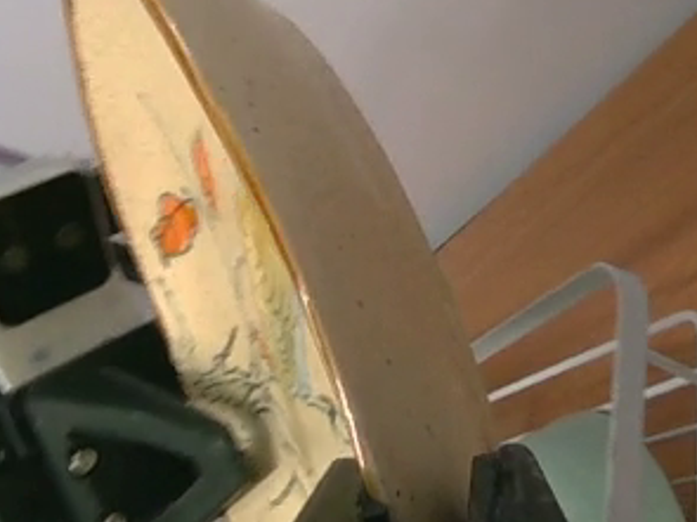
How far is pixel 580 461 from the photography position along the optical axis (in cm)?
35.7

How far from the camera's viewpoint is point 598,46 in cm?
56.8

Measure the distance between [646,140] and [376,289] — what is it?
0.476 meters

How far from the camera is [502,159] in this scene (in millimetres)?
700

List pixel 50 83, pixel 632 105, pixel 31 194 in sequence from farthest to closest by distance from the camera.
pixel 50 83 > pixel 632 105 > pixel 31 194

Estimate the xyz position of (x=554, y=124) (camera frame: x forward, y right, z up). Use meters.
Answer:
(0.648, 0.147, 0.098)

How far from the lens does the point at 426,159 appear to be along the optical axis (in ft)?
2.367

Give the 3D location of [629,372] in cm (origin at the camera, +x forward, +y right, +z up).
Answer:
(26.6, 8.1, -3.2)

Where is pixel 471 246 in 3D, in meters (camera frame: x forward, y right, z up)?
(0.744, 0.100, 0.012)

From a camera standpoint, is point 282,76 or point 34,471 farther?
point 34,471

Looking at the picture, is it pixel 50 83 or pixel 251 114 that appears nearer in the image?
pixel 251 114

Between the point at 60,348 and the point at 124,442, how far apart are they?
0.149 ft

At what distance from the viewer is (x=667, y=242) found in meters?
0.474

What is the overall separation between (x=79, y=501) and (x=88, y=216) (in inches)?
3.44

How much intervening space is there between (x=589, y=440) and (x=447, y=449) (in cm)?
29.4

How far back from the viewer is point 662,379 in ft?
1.423

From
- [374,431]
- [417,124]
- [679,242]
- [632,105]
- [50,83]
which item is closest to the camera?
[374,431]

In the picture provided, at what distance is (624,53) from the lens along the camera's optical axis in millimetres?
569

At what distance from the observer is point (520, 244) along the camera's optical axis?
2.131 ft

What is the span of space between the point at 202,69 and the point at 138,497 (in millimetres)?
219

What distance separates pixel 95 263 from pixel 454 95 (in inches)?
15.15

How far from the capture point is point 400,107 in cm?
66.8
